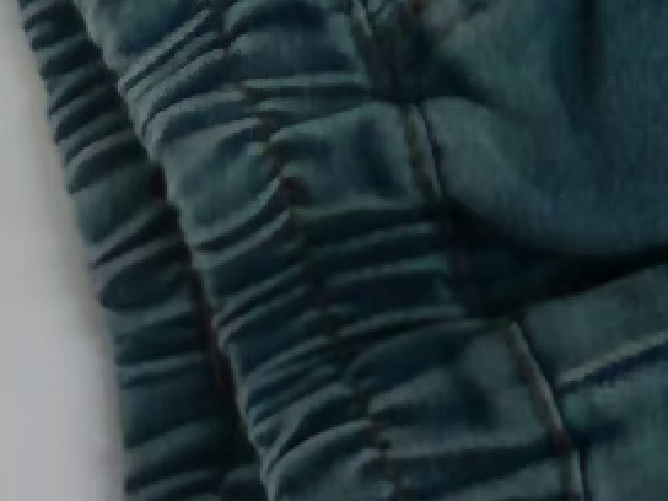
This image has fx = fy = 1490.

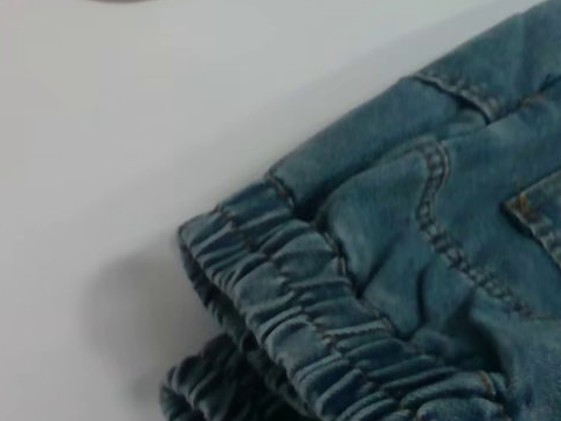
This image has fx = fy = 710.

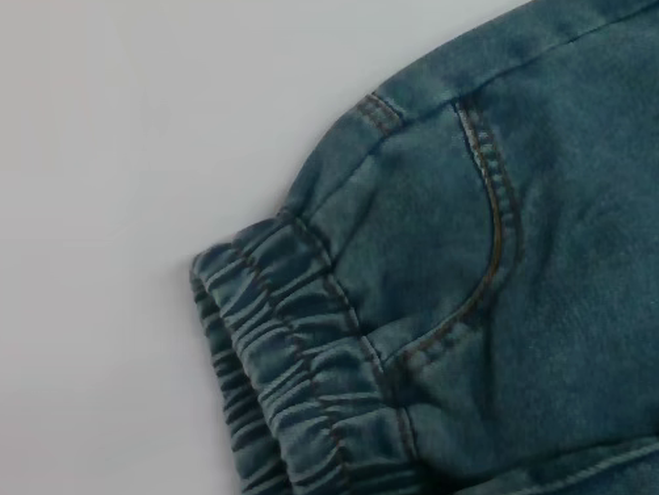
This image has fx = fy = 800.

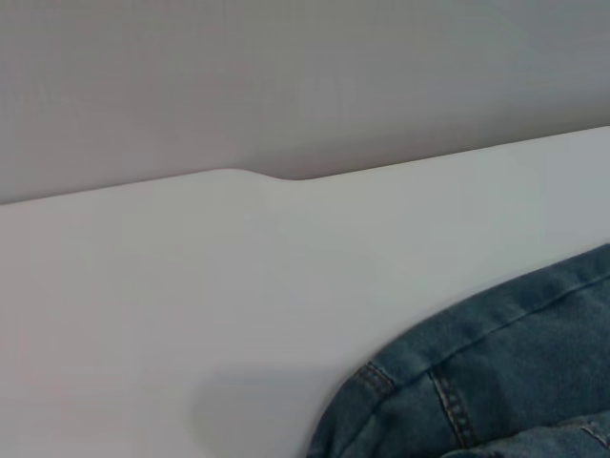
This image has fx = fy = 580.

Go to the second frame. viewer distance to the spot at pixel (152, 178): 29.8 cm
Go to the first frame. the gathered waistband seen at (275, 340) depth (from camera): 23.7 cm
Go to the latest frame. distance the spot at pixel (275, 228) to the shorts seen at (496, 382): 16.3 cm
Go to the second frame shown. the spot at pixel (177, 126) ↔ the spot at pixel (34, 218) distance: 7.3 cm
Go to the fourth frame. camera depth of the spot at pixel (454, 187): 41.1 cm
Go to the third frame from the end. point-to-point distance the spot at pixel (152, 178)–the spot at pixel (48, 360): 8.5 cm
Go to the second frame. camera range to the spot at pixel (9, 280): 27.2 cm
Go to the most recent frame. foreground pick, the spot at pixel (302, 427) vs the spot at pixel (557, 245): The spot at pixel (302, 427)
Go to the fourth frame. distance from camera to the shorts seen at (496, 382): 30.0 cm
